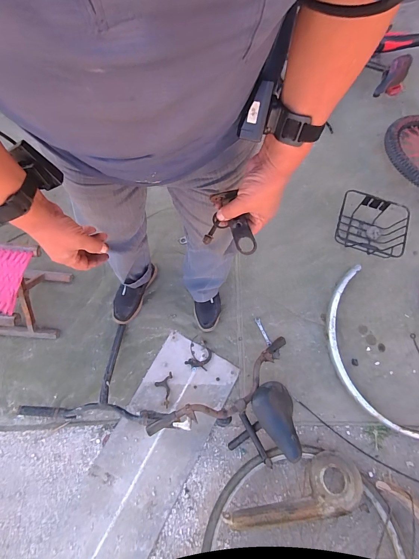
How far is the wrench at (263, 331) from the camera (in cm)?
111.1
